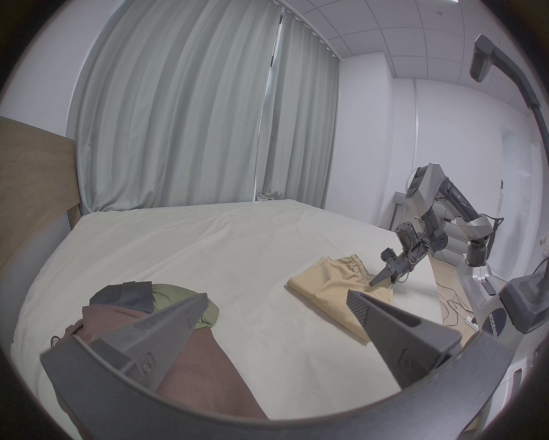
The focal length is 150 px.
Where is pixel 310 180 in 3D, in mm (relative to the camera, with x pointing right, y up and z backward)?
(500, 543, -1979)

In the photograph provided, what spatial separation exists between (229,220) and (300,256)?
476mm

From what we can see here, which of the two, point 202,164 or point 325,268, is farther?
point 202,164

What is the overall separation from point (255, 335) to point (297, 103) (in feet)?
6.349

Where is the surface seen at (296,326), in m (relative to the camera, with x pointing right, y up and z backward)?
(0.044, -0.217, -0.262)

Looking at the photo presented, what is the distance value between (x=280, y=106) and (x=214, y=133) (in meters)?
0.750

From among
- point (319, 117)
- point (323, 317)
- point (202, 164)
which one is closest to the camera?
point (323, 317)

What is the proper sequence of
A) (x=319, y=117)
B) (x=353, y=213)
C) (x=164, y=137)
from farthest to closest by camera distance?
(x=353, y=213) → (x=319, y=117) → (x=164, y=137)

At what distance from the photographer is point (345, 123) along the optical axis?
6.150 ft

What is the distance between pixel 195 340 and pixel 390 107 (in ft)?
9.819

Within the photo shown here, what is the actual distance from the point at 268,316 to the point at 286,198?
5.507ft

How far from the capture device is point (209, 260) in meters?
0.435

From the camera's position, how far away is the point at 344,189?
2086 mm

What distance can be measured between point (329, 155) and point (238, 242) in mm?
2093

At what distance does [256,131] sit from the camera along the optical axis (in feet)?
4.041

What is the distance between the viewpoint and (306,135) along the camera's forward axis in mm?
1699

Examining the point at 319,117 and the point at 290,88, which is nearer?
the point at 290,88

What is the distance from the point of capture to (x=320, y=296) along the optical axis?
0.308 meters

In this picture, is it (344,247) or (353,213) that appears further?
(353,213)

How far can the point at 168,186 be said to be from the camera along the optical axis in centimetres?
92.8

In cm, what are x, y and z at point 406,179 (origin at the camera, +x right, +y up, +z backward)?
(219.8, 67.6, -191.6)

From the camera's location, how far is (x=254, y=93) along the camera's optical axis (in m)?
1.089

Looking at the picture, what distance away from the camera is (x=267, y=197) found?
160.1 cm
